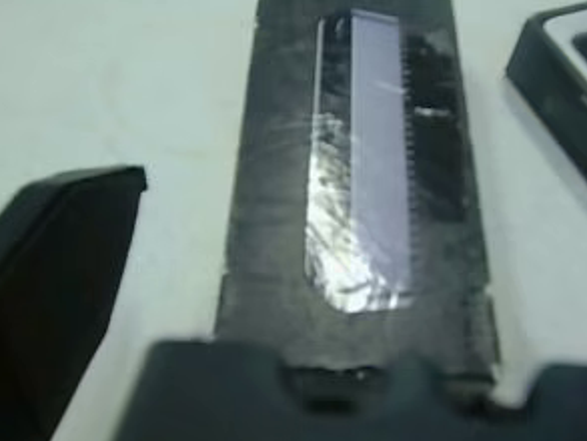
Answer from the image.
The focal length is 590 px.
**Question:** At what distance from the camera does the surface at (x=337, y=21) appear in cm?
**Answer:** 15.8 centimeters

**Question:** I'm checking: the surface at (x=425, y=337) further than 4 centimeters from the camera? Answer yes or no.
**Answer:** Yes

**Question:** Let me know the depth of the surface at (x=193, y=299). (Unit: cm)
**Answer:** 14.1 centimeters

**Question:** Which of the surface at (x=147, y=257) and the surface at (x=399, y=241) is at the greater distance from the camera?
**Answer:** The surface at (x=147, y=257)

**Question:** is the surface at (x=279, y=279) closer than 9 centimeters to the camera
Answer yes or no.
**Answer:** No

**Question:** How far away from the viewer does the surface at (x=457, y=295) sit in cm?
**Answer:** 11.3 centimeters

